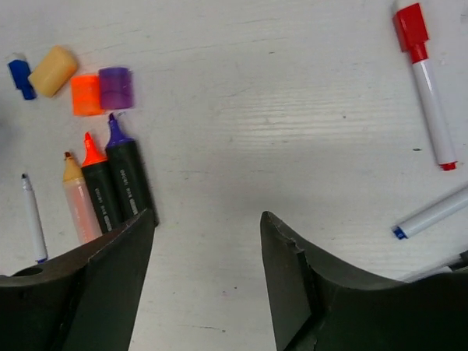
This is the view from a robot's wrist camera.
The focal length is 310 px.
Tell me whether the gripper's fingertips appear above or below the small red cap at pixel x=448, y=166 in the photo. Below
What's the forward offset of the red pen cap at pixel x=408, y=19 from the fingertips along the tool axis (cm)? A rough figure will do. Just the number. 11
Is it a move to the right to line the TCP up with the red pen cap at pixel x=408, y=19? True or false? True
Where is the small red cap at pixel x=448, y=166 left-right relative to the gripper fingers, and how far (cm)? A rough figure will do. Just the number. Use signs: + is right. 15
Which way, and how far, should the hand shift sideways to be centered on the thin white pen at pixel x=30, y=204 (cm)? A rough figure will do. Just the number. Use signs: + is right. -18
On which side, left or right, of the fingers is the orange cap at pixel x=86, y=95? left
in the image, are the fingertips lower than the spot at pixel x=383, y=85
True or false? True
